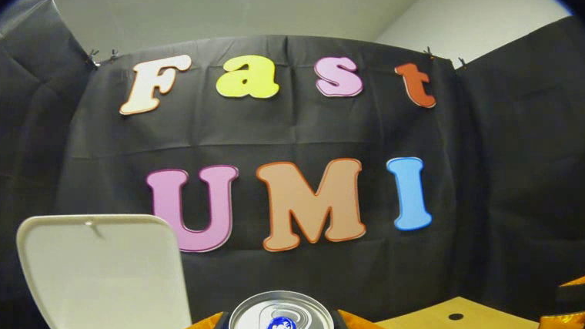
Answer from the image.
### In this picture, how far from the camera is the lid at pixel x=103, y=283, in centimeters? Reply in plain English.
From the viewpoint of this photo, the lid at pixel x=103, y=283 is 17.4 cm away.

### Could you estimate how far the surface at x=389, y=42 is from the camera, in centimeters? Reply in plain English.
The distance from the camera to the surface at x=389, y=42 is 170.4 cm.

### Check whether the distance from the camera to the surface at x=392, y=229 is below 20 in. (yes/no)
No

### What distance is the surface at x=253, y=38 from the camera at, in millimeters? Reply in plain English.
The range from the camera to the surface at x=253, y=38 is 936 mm.

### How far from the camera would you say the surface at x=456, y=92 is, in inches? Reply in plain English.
The surface at x=456, y=92 sits 34.7 in from the camera.

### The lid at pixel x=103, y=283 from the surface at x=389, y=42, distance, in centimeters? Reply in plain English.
In the real scene, the lid at pixel x=103, y=283 and the surface at x=389, y=42 are separated by 226.2 cm, point to point.

